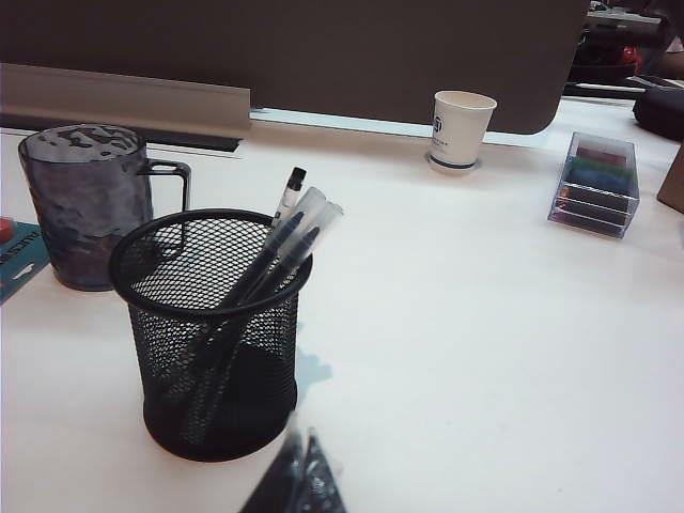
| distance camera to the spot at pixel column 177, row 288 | 0.27m |
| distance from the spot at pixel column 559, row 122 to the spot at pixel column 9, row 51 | 0.86m |
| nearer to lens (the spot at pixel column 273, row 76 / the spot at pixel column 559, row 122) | the spot at pixel column 273, row 76 |
